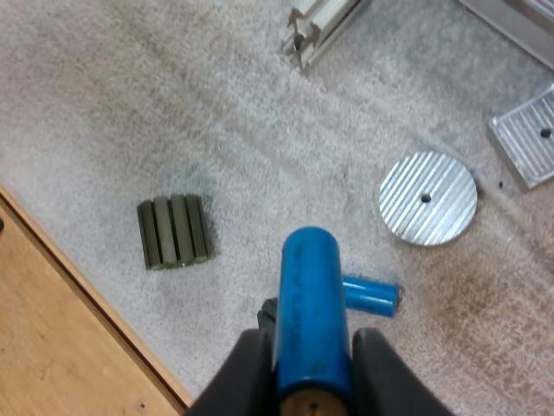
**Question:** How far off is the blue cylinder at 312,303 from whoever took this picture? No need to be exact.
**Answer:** 119 millimetres

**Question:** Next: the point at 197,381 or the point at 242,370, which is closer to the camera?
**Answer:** The point at 242,370

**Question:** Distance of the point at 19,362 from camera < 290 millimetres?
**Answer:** Nope

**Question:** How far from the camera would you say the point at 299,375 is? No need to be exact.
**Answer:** 97 millimetres

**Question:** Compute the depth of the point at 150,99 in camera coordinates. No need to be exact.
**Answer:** 368 millimetres

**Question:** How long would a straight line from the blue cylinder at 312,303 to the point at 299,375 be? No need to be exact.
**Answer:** 24 millimetres

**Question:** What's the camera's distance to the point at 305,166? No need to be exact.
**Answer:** 325 millimetres

